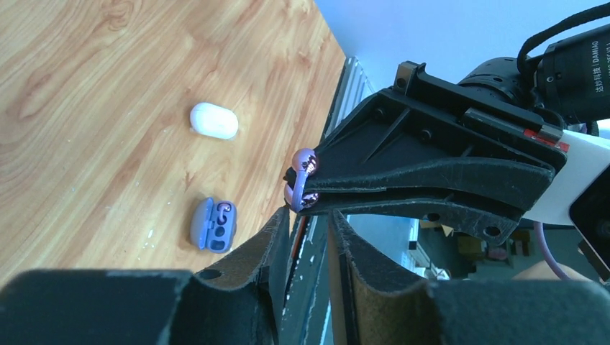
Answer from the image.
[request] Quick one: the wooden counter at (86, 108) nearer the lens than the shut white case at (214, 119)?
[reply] yes
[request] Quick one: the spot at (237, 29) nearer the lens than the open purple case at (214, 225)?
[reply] no
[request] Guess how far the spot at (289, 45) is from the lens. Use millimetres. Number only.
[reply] 579
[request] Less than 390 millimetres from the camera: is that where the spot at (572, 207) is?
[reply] yes
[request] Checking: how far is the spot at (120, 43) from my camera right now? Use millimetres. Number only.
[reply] 324
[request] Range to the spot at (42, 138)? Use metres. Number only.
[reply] 0.262
